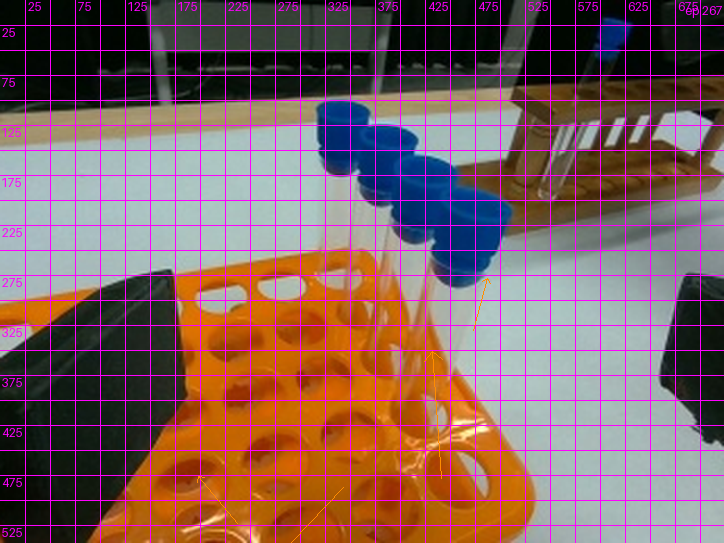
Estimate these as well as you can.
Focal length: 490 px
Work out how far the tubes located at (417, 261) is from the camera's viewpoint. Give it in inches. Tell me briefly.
Estimated at 5.2 in.
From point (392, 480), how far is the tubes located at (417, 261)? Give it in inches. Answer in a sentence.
That's roughly 2.4 in.
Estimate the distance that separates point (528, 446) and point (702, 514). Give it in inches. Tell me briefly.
Around 2.8 in, point to point.
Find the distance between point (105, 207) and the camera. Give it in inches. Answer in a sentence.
It's roughly 11.4 in from the lens.
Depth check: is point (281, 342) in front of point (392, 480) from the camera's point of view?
No.
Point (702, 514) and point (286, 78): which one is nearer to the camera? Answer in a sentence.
Point (702, 514) is nearer the lens.
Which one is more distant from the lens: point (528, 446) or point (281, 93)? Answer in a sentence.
I'd go with point (281, 93).
